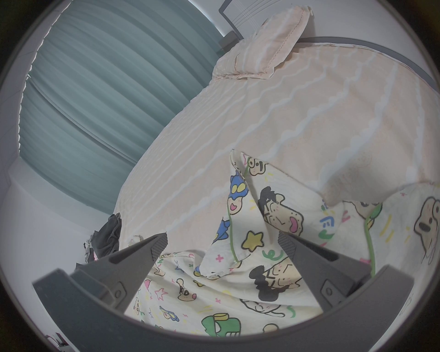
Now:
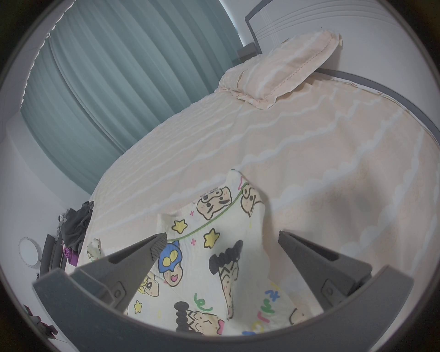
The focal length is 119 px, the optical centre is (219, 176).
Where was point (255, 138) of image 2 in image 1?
[270, 96]
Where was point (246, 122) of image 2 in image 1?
[257, 90]
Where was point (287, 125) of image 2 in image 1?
[291, 82]
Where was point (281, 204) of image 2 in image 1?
[310, 120]
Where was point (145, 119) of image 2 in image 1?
[148, 127]
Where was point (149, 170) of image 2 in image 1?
[178, 154]
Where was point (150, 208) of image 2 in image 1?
[196, 174]
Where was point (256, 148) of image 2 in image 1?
[275, 100]
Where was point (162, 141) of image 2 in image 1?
[178, 133]
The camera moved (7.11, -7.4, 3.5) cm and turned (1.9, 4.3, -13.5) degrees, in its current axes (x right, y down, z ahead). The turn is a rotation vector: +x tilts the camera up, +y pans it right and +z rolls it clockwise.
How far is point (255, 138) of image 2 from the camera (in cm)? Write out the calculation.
Same point in image 1: (270, 96)
Lens distortion: too large to triangulate
Depth ≈ 20.1 cm
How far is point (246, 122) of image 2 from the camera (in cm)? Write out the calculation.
Same point in image 1: (257, 90)
Lens distortion: too large to triangulate
Depth ≈ 24.8 cm
